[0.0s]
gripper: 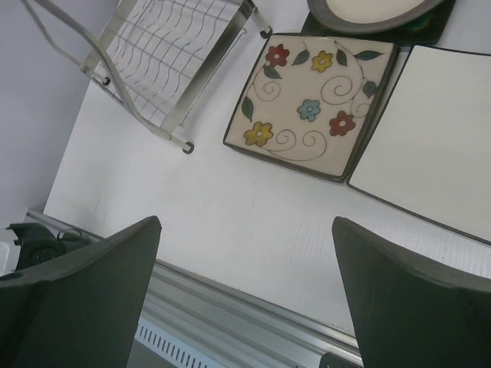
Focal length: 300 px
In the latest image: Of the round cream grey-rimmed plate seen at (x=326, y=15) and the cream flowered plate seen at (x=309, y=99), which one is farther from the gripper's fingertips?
The round cream grey-rimmed plate.

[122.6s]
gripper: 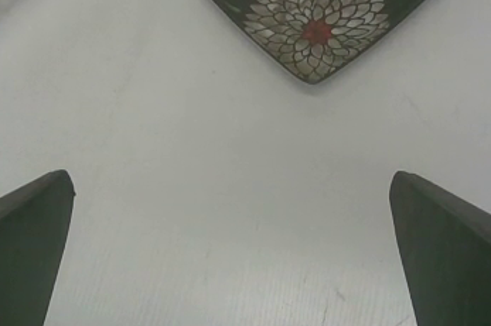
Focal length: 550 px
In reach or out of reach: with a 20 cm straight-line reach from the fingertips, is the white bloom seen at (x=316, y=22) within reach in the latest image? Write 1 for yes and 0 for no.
0

